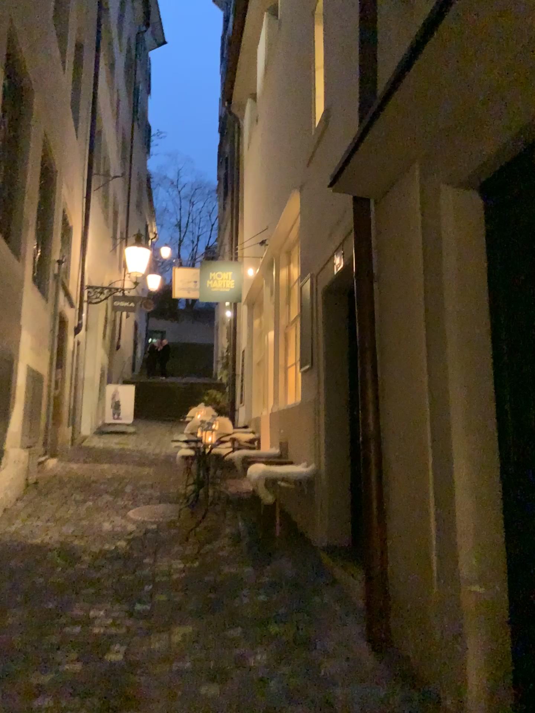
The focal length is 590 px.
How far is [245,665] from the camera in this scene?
2.69 meters

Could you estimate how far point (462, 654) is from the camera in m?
2.12

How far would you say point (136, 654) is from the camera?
2.80m

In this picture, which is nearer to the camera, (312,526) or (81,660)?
(81,660)

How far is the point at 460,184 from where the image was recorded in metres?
2.32

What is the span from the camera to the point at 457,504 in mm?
2242

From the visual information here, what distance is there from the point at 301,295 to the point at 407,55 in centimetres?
301

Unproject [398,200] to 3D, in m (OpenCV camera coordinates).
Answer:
(0.62, -0.70, 2.80)

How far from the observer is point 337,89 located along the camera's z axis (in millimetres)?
4289

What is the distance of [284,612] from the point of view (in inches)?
129

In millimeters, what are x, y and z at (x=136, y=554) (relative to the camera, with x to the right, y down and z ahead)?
(-952, 1507, 4355)

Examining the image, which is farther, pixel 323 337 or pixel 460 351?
pixel 323 337

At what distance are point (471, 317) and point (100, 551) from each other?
3.30 metres

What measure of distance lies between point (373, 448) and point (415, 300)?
2.55 feet

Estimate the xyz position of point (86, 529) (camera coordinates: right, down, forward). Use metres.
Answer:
(-1.48, 1.48, 4.88)

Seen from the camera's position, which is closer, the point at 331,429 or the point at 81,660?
the point at 81,660

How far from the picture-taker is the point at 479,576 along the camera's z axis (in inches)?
85.2

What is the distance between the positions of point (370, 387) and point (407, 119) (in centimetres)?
127

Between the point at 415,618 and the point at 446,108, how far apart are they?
2074 mm

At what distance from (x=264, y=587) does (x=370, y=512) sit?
3.79 ft

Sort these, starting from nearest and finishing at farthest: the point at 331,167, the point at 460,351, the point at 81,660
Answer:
the point at 460,351, the point at 81,660, the point at 331,167

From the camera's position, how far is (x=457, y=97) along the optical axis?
214cm

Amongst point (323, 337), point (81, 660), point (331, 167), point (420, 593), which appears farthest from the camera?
point (323, 337)
